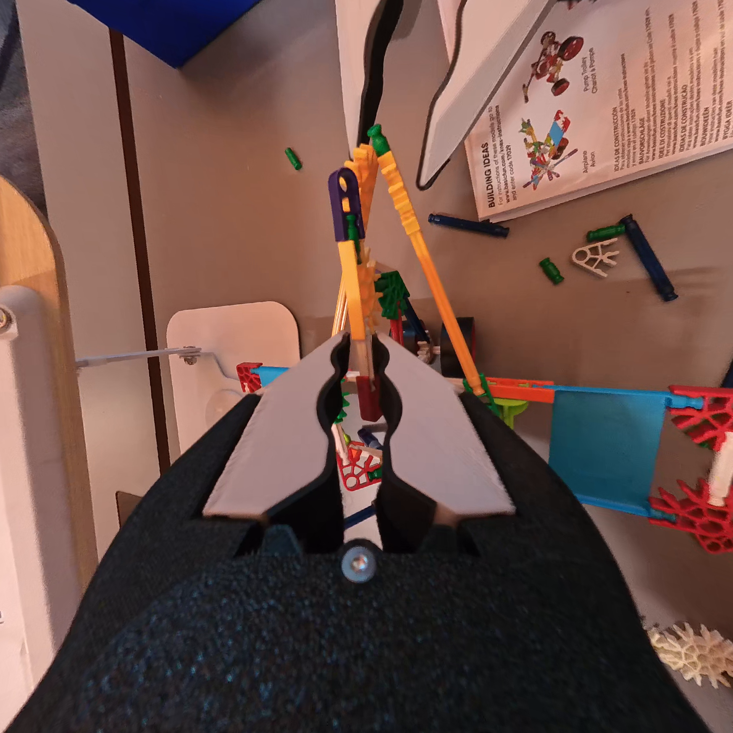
distance from camera to the instruction booklet at pixel (594,131) = 173mm
farther of the spot at (439,190) and the spot at (477,497) = the spot at (439,190)
the blue bin at pixel (190,28) observed depth = 256mm
dist the blue bin at pixel (190,28) to the instruction booklet at pixel (594,131) = 323mm
farther of the spot at (212,21) and the spot at (477,583) = the spot at (212,21)
the spot at (325,32) vs the spot at (205,290) farther = the spot at (205,290)
